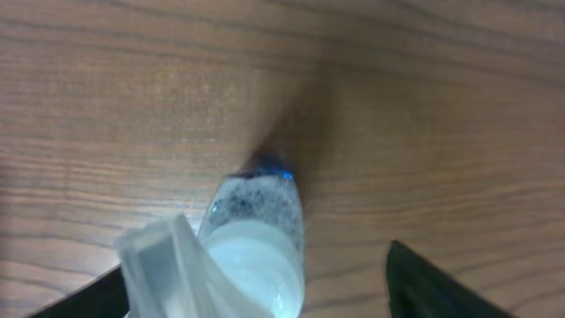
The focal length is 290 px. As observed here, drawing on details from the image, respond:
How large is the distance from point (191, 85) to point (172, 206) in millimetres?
93

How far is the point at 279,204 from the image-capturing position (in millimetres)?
116

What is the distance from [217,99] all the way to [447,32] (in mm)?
181

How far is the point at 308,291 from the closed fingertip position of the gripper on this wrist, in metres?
0.15

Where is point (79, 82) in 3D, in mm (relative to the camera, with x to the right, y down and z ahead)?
(-150, -56, 213)

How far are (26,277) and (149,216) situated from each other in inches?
4.25

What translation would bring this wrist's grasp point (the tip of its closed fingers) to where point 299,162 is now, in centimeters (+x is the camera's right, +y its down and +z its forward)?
(1.5, -3.1, 12.5)

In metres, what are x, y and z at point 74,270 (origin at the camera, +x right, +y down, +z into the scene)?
(-0.160, 0.088, 0.221)

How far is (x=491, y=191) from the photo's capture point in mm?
223

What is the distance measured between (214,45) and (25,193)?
183mm

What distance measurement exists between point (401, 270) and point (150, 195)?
7.52 inches

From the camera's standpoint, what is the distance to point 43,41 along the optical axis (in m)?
0.21

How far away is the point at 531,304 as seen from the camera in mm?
228

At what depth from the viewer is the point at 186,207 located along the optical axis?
220 millimetres

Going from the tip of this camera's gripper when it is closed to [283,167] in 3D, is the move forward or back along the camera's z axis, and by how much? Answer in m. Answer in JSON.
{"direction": "forward", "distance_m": 0.124}

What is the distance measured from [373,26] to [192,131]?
15.7 cm

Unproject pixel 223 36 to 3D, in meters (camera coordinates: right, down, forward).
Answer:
(-0.042, -0.090, 0.213)

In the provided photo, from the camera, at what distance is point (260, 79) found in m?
0.21

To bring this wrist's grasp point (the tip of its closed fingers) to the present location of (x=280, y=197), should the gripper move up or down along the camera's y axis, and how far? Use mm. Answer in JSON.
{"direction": "up", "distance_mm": 19}

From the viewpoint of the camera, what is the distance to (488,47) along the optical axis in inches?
8.52

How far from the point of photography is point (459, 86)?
0.22 m

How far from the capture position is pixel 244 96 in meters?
0.22
